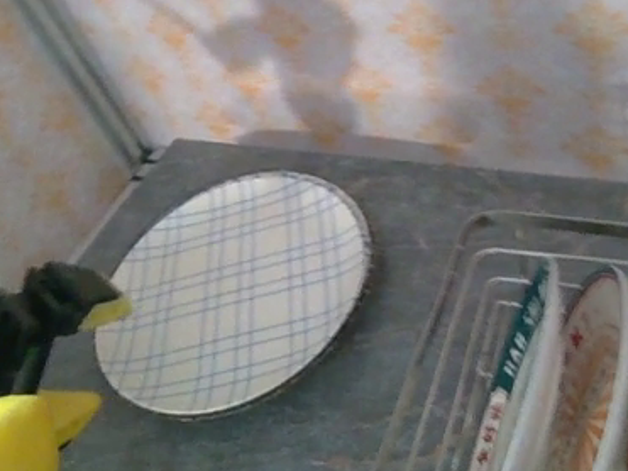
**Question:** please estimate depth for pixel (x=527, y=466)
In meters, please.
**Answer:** Maybe 0.305m.

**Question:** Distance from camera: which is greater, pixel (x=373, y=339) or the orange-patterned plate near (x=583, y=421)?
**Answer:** Pixel (x=373, y=339) is the farther one.

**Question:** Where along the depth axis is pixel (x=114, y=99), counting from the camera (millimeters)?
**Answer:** 817mm, roughly.

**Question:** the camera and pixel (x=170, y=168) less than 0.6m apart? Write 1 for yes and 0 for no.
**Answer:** 0

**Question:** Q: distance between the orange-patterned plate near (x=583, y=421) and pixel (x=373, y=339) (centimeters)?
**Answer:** Roughly 25.4cm.

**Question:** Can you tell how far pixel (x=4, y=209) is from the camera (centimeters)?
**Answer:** Maybe 75.2cm.

